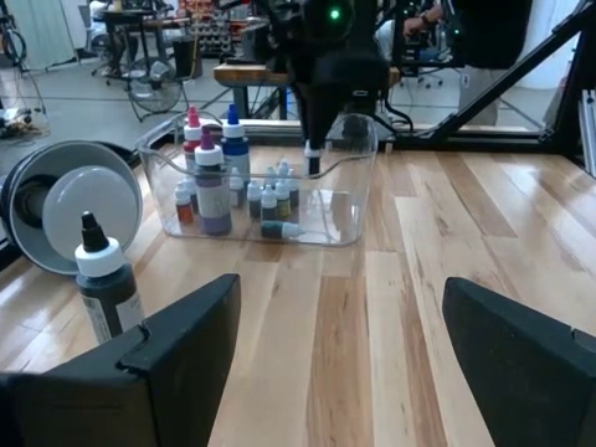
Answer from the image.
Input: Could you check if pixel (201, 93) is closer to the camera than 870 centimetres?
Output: Yes.
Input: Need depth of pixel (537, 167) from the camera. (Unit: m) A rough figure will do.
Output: Estimated at 0.64 metres.
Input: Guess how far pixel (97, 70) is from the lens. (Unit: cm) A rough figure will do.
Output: The camera is 521 centimetres from pixel (97, 70).
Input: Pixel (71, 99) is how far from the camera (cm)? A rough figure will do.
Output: It's about 480 centimetres away.
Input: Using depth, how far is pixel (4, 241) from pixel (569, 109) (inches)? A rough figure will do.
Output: Estimated: 32 inches.
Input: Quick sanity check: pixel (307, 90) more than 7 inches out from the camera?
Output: Yes.
